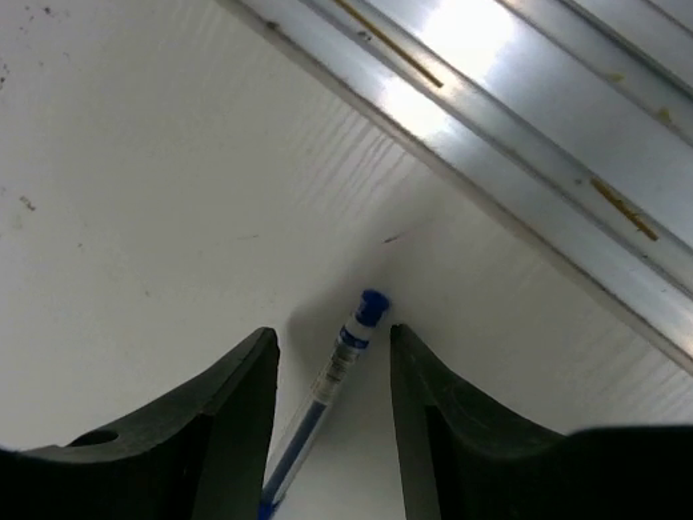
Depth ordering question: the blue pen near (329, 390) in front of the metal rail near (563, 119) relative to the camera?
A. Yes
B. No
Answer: B
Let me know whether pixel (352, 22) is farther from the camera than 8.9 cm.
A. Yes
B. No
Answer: A
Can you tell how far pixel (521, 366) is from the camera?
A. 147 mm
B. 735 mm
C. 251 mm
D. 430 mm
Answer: A
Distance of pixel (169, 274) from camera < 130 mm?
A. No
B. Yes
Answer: A
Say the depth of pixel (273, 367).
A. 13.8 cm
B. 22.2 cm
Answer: A
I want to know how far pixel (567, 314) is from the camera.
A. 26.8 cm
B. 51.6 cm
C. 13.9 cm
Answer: C
